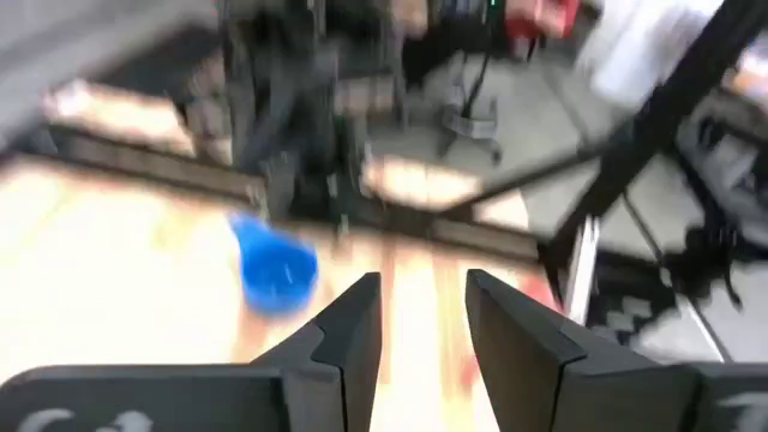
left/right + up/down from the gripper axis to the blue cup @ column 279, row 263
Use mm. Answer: left: 131 and down: 137
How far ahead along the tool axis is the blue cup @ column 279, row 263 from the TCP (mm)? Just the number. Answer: 290
